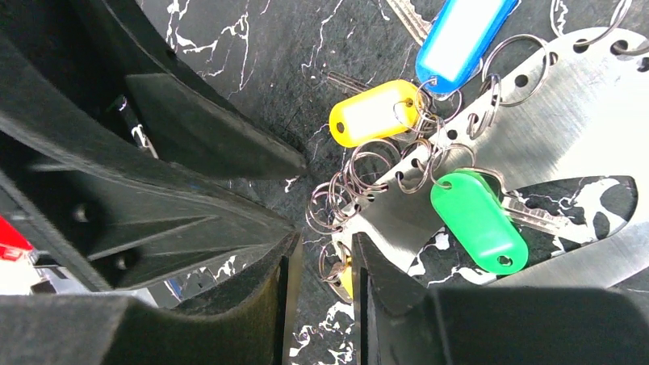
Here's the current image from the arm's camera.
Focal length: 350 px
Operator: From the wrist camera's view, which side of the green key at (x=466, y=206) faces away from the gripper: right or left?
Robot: Right.
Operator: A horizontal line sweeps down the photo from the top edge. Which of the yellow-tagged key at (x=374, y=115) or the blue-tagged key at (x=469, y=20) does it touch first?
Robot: The blue-tagged key.
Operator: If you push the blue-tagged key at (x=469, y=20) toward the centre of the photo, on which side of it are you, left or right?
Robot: Right.
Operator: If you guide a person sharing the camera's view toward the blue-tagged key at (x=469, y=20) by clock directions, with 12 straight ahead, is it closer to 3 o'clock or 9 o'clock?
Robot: 3 o'clock.
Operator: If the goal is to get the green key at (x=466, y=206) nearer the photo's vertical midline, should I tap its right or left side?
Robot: Right.
